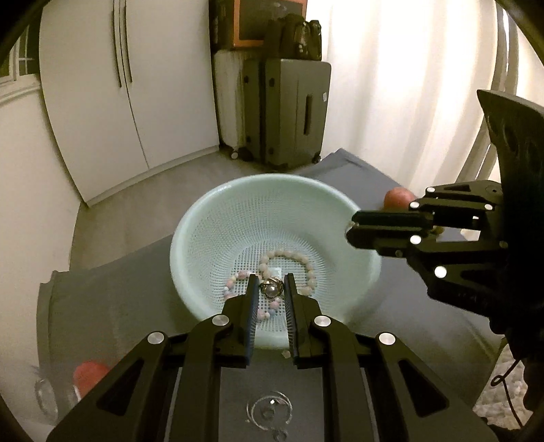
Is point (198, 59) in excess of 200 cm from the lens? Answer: Nope
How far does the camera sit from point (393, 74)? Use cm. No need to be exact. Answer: Approximately 61 cm
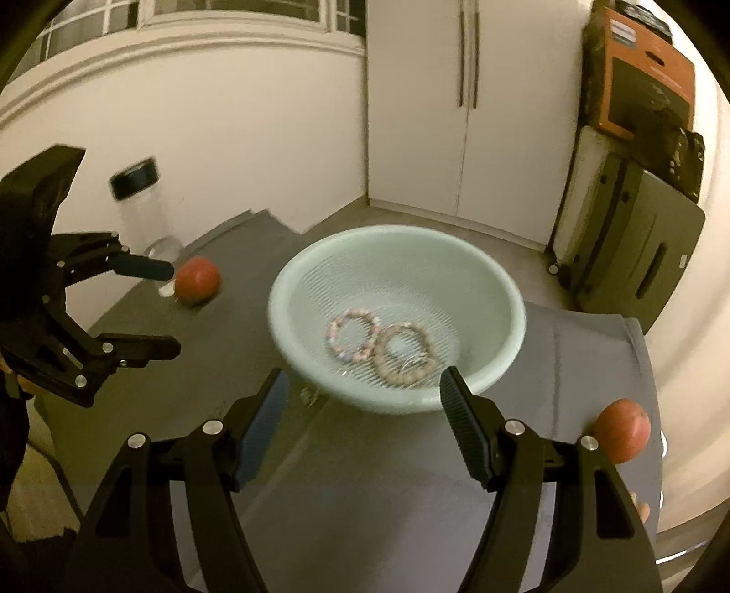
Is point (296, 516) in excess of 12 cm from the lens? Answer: Yep
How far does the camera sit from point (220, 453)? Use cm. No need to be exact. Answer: Approximately 6 cm
